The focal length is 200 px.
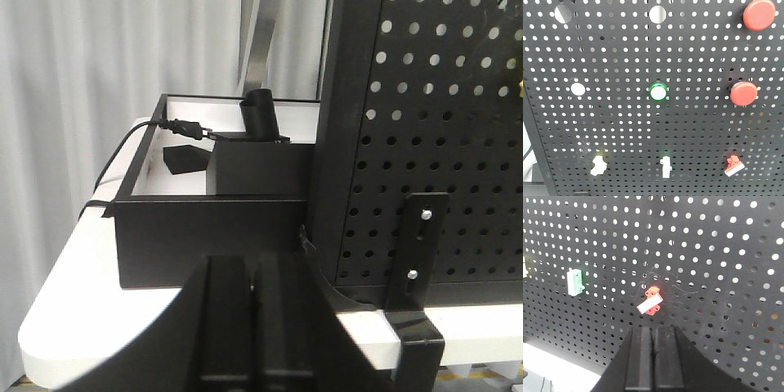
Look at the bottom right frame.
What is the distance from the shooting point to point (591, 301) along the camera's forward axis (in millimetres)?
327

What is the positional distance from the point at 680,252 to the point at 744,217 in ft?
0.247

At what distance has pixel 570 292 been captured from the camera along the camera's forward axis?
311 millimetres

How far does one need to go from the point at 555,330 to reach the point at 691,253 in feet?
0.953

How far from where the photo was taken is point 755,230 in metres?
0.208

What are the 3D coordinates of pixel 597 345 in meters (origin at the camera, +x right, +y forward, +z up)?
(-0.097, 0.353, -0.100)

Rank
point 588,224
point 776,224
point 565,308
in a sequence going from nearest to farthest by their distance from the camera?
point 776,224 → point 588,224 → point 565,308

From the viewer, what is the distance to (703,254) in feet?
0.769

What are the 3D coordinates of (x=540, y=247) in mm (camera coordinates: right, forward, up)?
(-186, 338, 67)

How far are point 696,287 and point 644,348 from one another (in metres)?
0.173

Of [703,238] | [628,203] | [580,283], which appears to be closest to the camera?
[703,238]

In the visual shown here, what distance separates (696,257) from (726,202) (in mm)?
64

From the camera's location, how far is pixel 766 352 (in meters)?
0.239

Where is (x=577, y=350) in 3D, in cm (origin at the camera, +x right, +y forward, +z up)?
(-13.7, 36.9, -11.4)

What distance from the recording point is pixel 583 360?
1.213 ft

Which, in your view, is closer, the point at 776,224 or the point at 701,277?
the point at 776,224

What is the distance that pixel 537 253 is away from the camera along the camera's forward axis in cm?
34.6

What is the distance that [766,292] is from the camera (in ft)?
0.722

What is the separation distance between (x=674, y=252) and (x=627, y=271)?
7.5cm

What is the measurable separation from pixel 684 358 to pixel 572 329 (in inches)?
12.80

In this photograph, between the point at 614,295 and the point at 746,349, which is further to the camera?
the point at 614,295

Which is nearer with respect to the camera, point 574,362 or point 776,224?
point 776,224

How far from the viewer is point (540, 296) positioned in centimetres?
37.2
